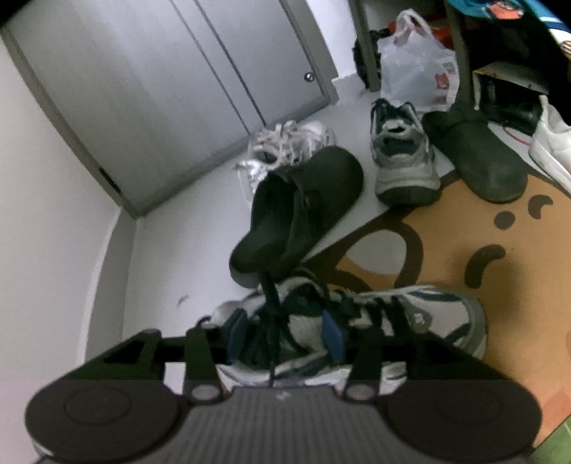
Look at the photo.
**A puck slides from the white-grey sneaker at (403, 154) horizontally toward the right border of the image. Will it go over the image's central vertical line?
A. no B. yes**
A.

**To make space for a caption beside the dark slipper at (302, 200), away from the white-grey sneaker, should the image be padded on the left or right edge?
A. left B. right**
A.

